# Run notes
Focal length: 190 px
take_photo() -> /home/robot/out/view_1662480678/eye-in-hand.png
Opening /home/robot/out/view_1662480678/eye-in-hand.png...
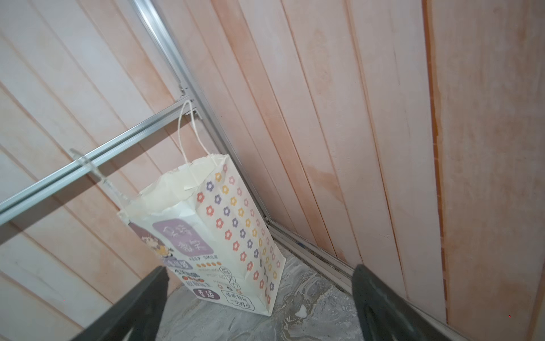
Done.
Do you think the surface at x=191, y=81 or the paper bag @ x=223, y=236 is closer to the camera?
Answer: The nearer one is the paper bag @ x=223, y=236.
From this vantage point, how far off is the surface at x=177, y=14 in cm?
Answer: It's roughly 36.0 centimetres from the lens.
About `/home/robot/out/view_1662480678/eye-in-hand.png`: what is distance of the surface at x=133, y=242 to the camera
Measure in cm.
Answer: About 46.7 centimetres.
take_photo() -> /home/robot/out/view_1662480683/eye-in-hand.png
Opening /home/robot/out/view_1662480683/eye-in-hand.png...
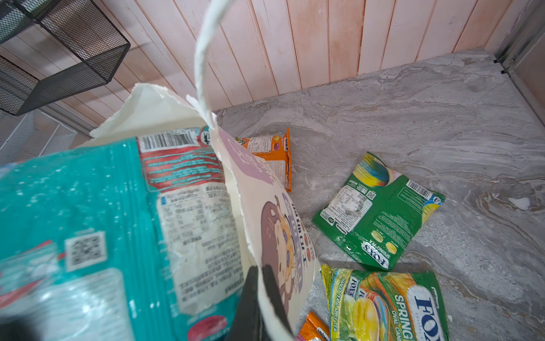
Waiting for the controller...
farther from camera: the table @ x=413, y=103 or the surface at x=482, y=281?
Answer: I think the table @ x=413, y=103.
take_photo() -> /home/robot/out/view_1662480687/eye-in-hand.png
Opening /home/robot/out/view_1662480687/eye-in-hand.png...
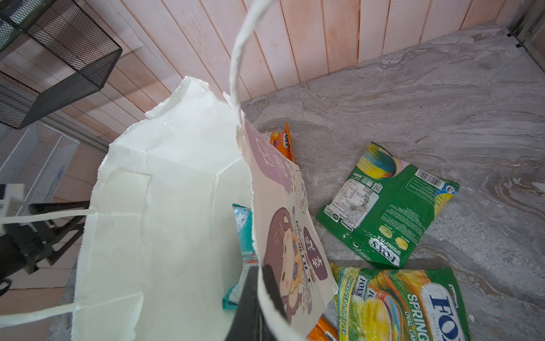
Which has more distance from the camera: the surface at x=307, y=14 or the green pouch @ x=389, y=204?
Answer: The surface at x=307, y=14 is further.
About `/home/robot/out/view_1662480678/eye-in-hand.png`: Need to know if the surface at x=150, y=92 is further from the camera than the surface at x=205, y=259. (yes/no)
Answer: Yes.
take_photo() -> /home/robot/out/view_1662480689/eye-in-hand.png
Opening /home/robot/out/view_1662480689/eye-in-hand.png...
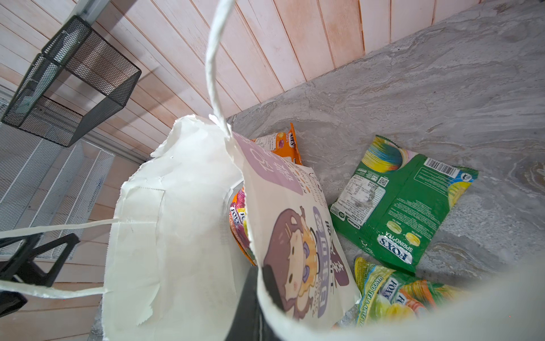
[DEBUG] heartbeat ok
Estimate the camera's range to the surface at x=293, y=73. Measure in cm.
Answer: It's roughly 49.0 centimetres from the lens.
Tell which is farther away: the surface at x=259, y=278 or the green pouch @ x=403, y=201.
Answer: The green pouch @ x=403, y=201 is the more distant one.
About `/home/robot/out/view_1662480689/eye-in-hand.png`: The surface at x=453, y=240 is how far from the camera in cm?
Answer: The camera is 25.1 centimetres from the surface at x=453, y=240.
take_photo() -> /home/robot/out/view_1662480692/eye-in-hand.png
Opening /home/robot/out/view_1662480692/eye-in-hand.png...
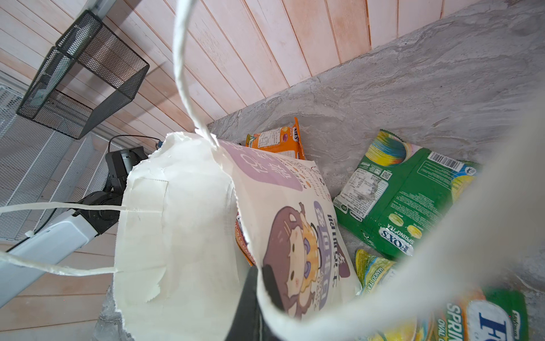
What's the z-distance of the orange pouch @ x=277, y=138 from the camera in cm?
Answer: Somewhere near 44.2 centimetres.
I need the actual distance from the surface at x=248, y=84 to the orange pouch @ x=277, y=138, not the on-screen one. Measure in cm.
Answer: They're about 21.2 centimetres apart.
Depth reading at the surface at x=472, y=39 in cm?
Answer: It's about 33.0 centimetres away.
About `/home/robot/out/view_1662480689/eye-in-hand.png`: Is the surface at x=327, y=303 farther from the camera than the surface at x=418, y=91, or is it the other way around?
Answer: The surface at x=418, y=91, by depth.
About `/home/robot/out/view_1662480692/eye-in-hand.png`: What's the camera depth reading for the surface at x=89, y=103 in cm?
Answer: Depth: 65.6 centimetres.
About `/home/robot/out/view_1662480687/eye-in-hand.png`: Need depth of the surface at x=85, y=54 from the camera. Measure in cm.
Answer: Estimated at 46.1 centimetres.
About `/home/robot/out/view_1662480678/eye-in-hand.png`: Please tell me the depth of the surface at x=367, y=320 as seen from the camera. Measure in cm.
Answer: 8.4 centimetres.
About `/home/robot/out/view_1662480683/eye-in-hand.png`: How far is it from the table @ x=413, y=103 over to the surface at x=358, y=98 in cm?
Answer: Roughly 10.7 centimetres.
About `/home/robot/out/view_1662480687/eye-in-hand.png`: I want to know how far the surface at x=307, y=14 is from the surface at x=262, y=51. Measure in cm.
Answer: I'd say 11.7 centimetres.
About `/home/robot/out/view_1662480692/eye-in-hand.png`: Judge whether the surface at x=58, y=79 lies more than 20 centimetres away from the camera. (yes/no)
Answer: Yes.
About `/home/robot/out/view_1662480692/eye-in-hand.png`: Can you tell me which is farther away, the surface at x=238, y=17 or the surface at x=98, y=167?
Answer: The surface at x=98, y=167 is further away.
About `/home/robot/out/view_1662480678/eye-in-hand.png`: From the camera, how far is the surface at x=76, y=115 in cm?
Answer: Approximately 39.2 centimetres.
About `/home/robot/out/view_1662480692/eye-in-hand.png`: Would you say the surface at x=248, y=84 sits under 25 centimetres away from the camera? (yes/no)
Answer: No.
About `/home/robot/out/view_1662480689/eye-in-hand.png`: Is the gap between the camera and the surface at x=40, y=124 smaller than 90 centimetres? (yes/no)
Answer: Yes.
